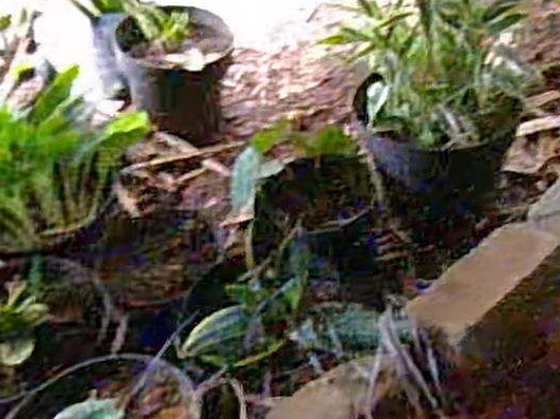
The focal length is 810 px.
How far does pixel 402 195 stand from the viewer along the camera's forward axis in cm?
98.5

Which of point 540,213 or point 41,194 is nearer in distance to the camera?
point 540,213

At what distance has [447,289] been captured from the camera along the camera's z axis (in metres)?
0.818

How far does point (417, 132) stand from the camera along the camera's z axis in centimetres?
96.3

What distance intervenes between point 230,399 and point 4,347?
258mm

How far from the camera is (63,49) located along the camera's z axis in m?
1.276

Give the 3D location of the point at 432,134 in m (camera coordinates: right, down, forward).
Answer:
(0.181, -0.089, 0.950)

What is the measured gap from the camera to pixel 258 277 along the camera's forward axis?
84.2 cm

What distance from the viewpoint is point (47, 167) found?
3.346 ft

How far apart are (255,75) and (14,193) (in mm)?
532

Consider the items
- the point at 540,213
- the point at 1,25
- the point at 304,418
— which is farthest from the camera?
the point at 1,25

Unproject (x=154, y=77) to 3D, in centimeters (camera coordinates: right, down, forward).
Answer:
(-18.8, -20.1, 124.6)

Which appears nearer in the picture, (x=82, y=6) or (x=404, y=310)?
(x=404, y=310)

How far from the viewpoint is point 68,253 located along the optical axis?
3.162 feet

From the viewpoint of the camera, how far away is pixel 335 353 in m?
0.797

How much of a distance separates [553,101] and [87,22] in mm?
751

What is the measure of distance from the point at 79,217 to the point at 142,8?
37.9cm

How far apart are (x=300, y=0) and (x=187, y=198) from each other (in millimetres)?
584

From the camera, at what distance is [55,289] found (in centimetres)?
92.9

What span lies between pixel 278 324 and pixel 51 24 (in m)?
0.683

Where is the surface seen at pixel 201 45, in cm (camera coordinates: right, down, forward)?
(-11.8, -24.8, 123.1)

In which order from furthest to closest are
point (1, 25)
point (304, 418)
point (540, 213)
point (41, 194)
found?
1. point (1, 25)
2. point (41, 194)
3. point (540, 213)
4. point (304, 418)

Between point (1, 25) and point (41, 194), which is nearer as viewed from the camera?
point (41, 194)
